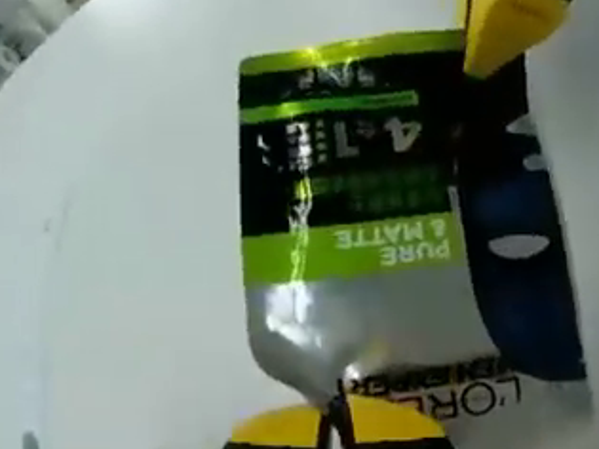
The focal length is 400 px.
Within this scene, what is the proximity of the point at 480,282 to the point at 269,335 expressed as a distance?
0.252 ft

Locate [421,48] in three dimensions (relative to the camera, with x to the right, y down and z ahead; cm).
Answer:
(4.7, -7.1, 14.5)

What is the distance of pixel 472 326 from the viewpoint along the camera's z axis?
0.13 meters

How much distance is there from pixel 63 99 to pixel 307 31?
0.36 metres

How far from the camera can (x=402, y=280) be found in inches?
5.22

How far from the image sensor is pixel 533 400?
0.418 feet

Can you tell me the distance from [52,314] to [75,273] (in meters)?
0.05

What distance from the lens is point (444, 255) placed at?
0.13 m

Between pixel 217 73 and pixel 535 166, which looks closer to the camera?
pixel 535 166

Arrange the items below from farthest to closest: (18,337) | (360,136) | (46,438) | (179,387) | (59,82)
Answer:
1. (59,82)
2. (18,337)
3. (46,438)
4. (179,387)
5. (360,136)

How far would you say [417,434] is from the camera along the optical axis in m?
0.08

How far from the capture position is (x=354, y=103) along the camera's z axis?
0.15 m

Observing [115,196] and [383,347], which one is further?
[115,196]

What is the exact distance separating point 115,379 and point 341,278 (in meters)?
0.19

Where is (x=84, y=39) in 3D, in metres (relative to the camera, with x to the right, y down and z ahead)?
(-0.333, -0.277, 0.501)

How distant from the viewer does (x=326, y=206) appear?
142mm

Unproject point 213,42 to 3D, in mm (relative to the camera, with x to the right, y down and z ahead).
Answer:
(-75, -152, 310)

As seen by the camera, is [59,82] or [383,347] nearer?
[383,347]

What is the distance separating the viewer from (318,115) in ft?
0.49

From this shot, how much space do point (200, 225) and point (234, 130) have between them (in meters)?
0.07

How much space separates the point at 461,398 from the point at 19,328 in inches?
15.32

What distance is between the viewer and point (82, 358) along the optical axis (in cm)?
25.6

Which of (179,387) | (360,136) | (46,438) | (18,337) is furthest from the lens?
(18,337)
